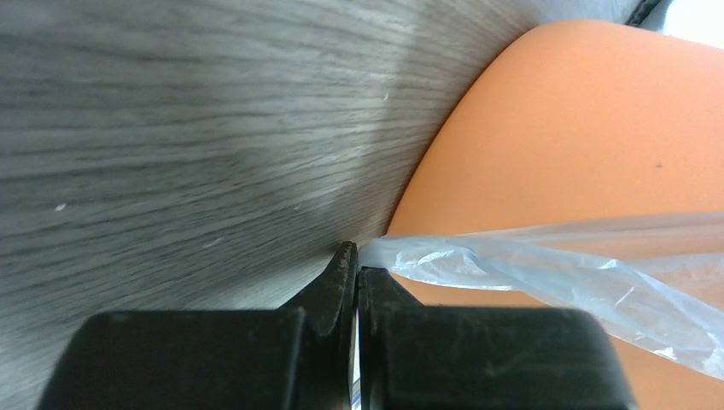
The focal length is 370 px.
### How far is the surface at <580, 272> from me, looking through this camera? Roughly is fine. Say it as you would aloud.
One hundred sixteen millimetres.

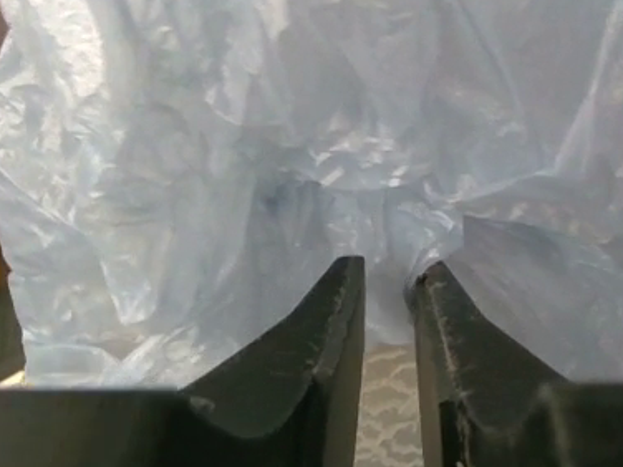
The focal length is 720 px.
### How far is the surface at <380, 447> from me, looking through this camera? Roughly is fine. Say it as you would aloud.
Six hundred sixty-three millimetres.

